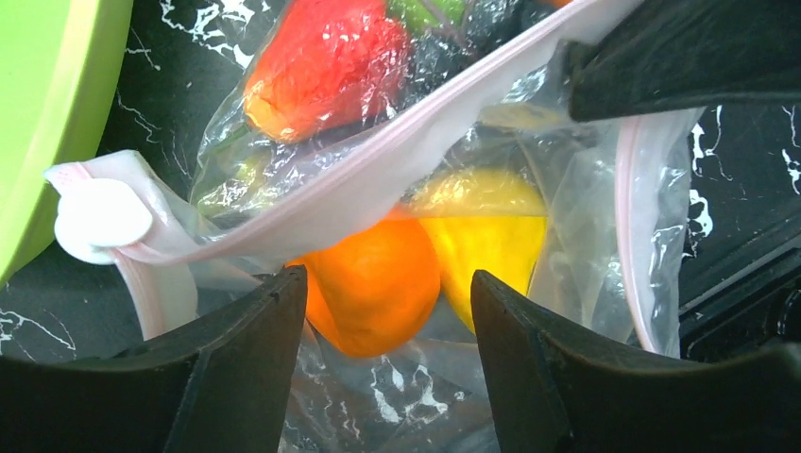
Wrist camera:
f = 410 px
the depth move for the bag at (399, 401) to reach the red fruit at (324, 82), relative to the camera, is closer
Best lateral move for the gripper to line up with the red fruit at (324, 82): left.
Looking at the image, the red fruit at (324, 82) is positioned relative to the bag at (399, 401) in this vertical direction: up.
